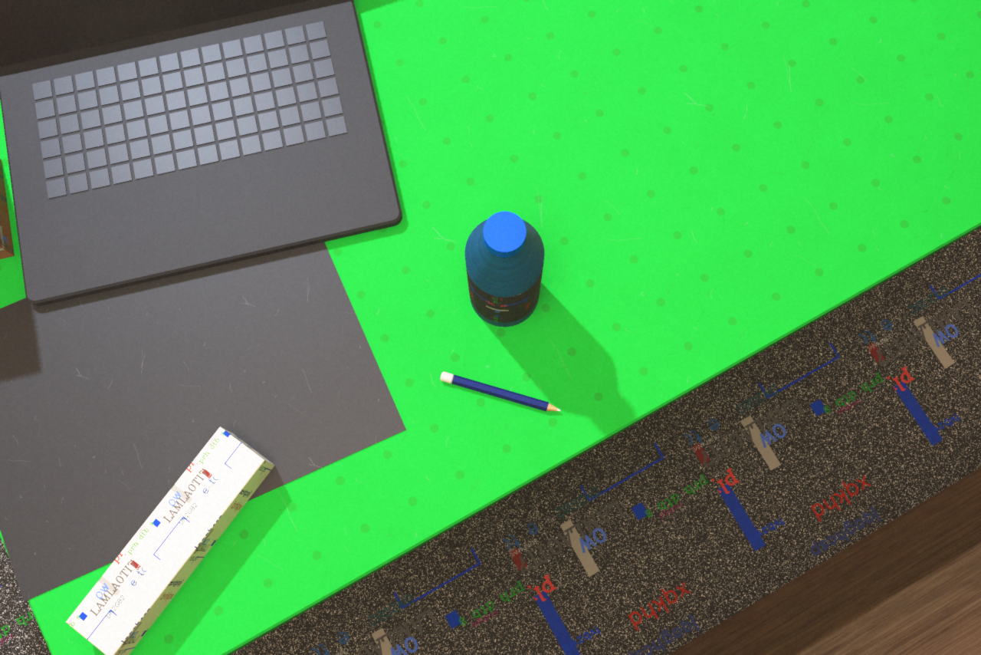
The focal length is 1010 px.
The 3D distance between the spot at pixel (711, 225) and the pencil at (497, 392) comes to 23.6cm.
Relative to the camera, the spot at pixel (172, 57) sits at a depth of 90.2cm.
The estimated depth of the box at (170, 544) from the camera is 77.6cm.
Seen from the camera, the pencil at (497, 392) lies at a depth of 83.4cm.
